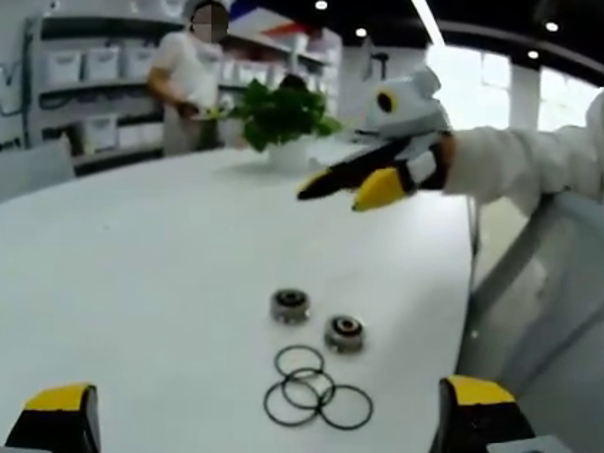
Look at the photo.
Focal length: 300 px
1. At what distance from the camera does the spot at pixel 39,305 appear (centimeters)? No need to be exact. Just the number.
26
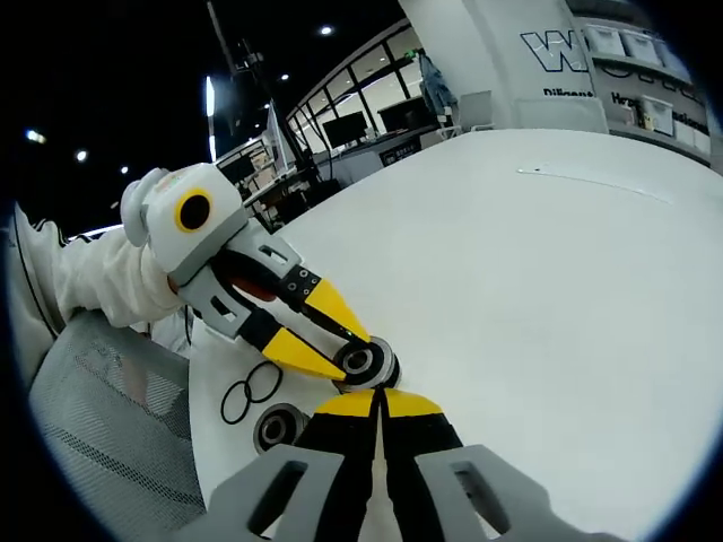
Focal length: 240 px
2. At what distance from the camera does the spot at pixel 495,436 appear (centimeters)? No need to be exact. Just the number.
9
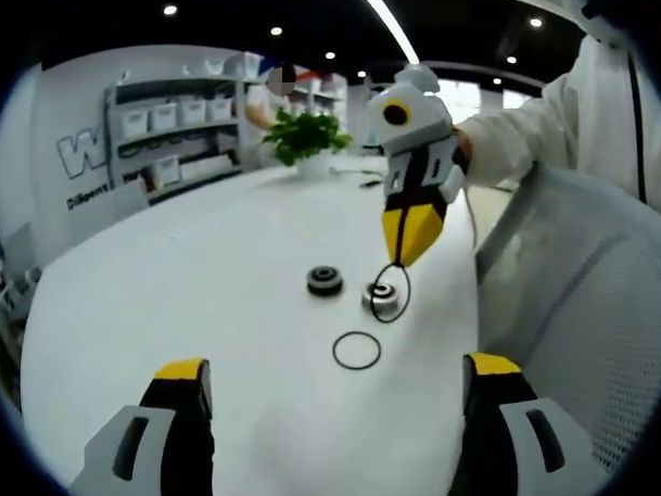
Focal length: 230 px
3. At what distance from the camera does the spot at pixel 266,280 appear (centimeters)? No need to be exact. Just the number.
29
